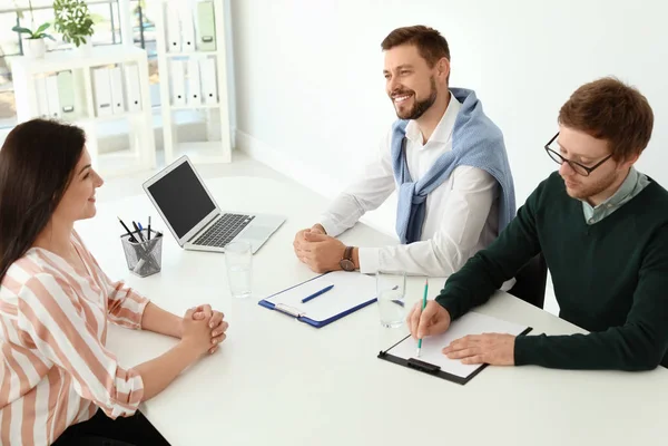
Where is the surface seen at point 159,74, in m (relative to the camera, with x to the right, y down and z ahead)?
(-1.12, -0.96, 5.15)

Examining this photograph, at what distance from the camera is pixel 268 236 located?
2457 mm

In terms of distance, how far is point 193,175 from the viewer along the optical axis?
2541 millimetres

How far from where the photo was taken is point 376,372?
1708 millimetres

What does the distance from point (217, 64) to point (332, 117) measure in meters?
1.05

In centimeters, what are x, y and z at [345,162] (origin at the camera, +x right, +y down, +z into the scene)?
(7, -35, 462)

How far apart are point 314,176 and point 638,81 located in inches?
96.3

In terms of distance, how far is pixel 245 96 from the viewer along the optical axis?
5.68m

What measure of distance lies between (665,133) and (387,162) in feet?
3.21

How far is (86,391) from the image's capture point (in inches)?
61.5

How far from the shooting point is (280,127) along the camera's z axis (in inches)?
209

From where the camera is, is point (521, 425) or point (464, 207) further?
point (464, 207)

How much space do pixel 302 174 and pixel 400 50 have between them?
259 centimetres

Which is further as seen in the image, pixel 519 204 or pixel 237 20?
pixel 237 20

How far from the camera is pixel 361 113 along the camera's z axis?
4379mm

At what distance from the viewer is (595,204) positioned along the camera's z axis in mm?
1904

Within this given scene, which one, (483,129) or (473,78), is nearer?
(483,129)

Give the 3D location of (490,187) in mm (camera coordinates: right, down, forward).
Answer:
(461, -103, 2361)

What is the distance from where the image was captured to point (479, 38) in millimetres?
3473

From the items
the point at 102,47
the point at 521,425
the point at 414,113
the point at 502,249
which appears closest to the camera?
the point at 521,425

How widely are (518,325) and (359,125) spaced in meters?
2.66

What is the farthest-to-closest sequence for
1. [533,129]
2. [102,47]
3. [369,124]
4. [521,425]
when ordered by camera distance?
1. [102,47]
2. [369,124]
3. [533,129]
4. [521,425]

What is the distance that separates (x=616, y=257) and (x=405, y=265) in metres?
0.58
